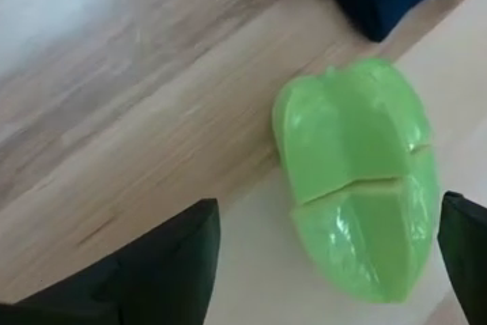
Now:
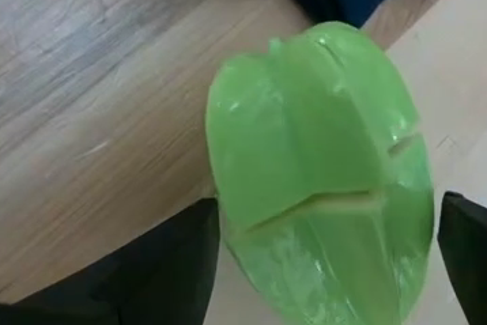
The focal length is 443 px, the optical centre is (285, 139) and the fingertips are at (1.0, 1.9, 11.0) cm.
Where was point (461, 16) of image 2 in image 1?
[467, 27]
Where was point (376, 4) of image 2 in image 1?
[402, 14]
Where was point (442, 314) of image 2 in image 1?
[433, 275]
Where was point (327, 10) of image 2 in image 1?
[367, 18]
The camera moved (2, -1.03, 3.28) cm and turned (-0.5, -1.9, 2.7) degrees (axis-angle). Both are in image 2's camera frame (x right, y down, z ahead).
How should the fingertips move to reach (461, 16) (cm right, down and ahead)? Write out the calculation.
In image 1: (467, 27)
Lens distortion: small
Without the rotation = (467, 27) rotated by (0.5, 1.9, -2.7) degrees = (479, 12)
Shift in x = 479 - 461 = 18 px
Pixels from centre = 479 - 285 = 194 px
Depth = (focal length * move right - pixels from centre * move ahead) / shift = (443 * 2 - 194 * 3.28) / 18 = (886 - 636.32) / 18 = 249.68 / 18 = 13.9 cm
Right of the camera = (x - centre x) * depth / focal length = (461 - 285) * 13.9 / 443 = 5.5 cm
Down from the camera = (y - centre y) * depth / focal length = (16 - 139) * 13.9 / 443 = -3.9 cm
Offset = (right, down, depth) - fingertips = (5.5, -3.9, 13.9) - (1.0, 1.9, 11.0) = (4.5, -5.8, 2.9) cm
Between the fingers? no
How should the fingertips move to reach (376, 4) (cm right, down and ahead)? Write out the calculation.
In image 1: (402, 14)
Lens distortion: small
Without the rotation = (402, 14) rotated by (0.5, 1.9, -2.7) degrees = (412, 3)
Shift in x = 412 - 376 = 36 px
Pixels from centre = 412 - 285 = 127 px
Depth = (focal length * move right - pixels from centre * move ahead) / shift = (443 * 2 - 127 * 3.28) / 36 = (886 - 416.56) / 36 = 469.44 / 36 = 13.0 cm
Right of the camera = (x - centre x) * depth / focal length = (376 - 285) * 13.0 / 443 = 2.7 cm
Down from the camera = (y - centre y) * depth / focal length = (4 - 139) * 13.0 / 443 = -4.0 cm
Offset = (right, down, depth) - fingertips = (2.7, -4.0, 13.0) - (1.0, 1.9, 11.0) = (1.7, -5.9, 2.0) cm
Between the fingers? no
